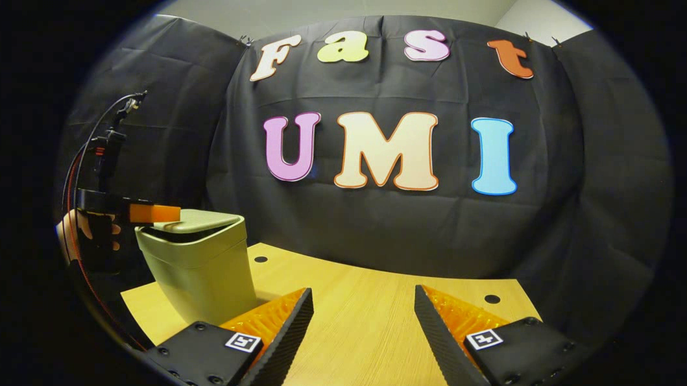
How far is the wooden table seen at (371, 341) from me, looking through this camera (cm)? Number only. 35.7
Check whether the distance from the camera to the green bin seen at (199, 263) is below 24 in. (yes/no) Yes.
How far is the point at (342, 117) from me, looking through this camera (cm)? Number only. 77.6
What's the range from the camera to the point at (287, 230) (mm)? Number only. 898
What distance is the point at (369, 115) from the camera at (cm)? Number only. 74.0
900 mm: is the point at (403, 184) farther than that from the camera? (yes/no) No.
